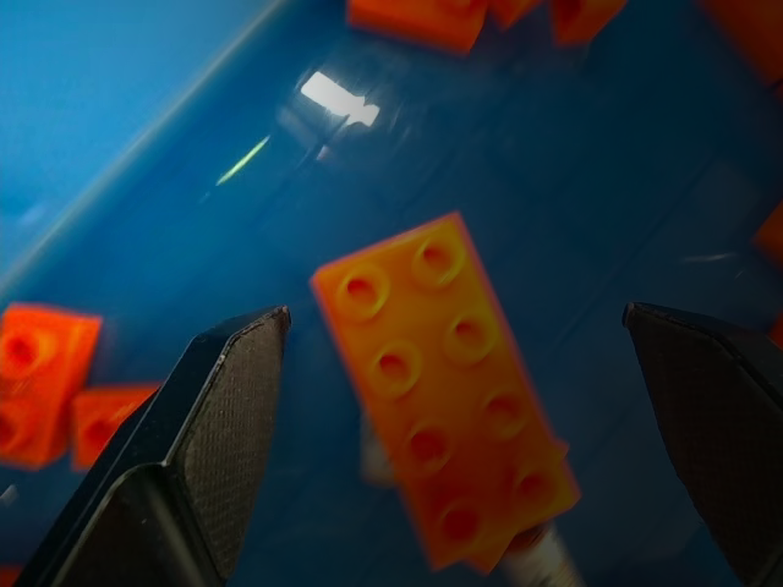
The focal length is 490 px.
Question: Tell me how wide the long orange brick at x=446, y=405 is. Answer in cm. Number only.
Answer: 3

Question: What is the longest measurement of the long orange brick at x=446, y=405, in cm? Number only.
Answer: 6

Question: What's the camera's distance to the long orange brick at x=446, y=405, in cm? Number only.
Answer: 9

